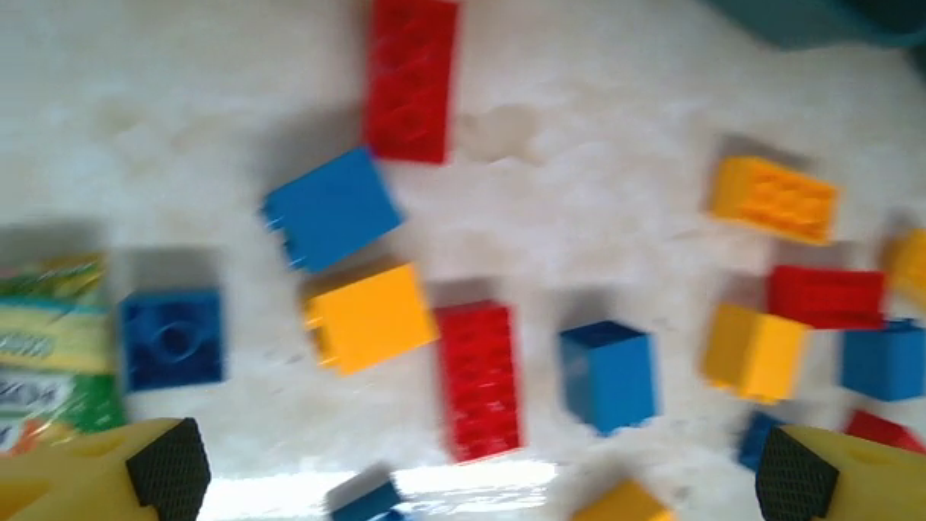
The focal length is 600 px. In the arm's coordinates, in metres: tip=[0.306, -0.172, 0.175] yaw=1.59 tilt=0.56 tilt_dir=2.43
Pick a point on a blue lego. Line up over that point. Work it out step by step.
Blue lego: pixel (337, 209)
Going straight down, the gripper lands at: (339, 313)
Error right in the picture ≈ 0.000 m
Error up in the picture ≈ 0.037 m
Picture right, in the arm's axes = (cos(yaw), sin(yaw)) = (cos(1.59), sin(1.59)) = (-0.019, 1.000)
Picture up, in the arm's axes = (-sin(yaw), cos(yaw)) = (-1.000, -0.019)
Move = error right * picture right + error up * picture up = 0.000 * (-0.019, 1.000) + 0.037 * (-1.000, -0.019) = (-0.037, -0.001) m
Target = tip + move = (0.306, -0.172) + (-0.037, -0.001) = (0.269, -0.173) m
Length of the move = sqrt((-0.037)^2 + (-0.001)^2) = 0.037 m
Lined up before moving (within 0.02 m)? 0.037 >= 0.02, so no
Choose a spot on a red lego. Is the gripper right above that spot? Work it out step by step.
Red lego: pixel (415, 23)
Going straight down, the gripper lands at: (339, 313)
Error right in the picture ≈ 0.030 m
Error up in the picture ≈ 0.106 m
Picture right, in the arm's axes = (cos(yaw), sin(yaw)) = (cos(1.59), sin(1.59)) = (-0.019, 1.000)
Picture up, in the arm's axes = (-sin(yaw), cos(yaw)) = (-1.000, -0.019)
Move = error right * picture right + error up * picture up = 0.030 * (-0.019, 1.000) + 0.106 * (-1.000, -0.019) = (-0.107, 0.028) m
Target = tip + move = (0.306, -0.172) + (-0.107, 0.028) = (0.199, -0.144) m
Length of the move = sqrt((-0.107)^2 + 0.028^2) = 0.111 m
Lined up (within 0.02 m)? 0.111 >= 0.02, so no
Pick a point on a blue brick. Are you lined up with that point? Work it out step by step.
Blue brick: pixel (885, 364)
Going straight down, the gripper lands at: (339, 313)
Error right in the picture ≈ 0.289 m
Error up in the picture ≈ -0.046 m
Picture right, in the arm's axes = (cos(yaw), sin(yaw)) = (cos(1.59), sin(1.59)) = (-0.019, 1.000)
Picture up, in the arm's axes = (-sin(yaw), cos(yaw)) = (-1.000, -0.019)
Move = error right * picture right + error up * picture up = 0.289 * (-0.019, 1.000) + (-0.046) * (-1.000, -0.019) = (0.041, 0.290) m
Target = tip + move = (0.306, -0.172) + (0.041, 0.290) = (0.347, 0.118) m
Length of the move = sqrt(0.041^2 + 0.290^2) = 0.293 m
Lined up (within 0.02 m)? 0.293 >= 0.02, so no
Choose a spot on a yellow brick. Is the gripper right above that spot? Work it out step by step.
Yellow brick: pixel (759, 194)
Going straight down, the gripper lands at: (339, 313)
Error right in the picture ≈ 0.208 m
Error up in the picture ≈ 0.045 m
Picture right, in the arm's axes = (cos(yaw), sin(yaw)) = (cos(1.59), sin(1.59)) = (-0.019, 1.000)
Picture up, in the arm's axes = (-sin(yaw), cos(yaw)) = (-1.000, -0.019)
Move = error right * picture right + error up * picture up = 0.208 * (-0.019, 1.000) + 0.045 * (-1.000, -0.019) = (-0.049, 0.207) m
Target = tip + move = (0.306, -0.172) + (-0.049, 0.207) = (0.257, 0.035) m
Length of the move = sqrt((-0.049)^2 + 0.207^2) = 0.213 m
Lined up (within 0.02 m)? 0.213 >= 0.02, so no
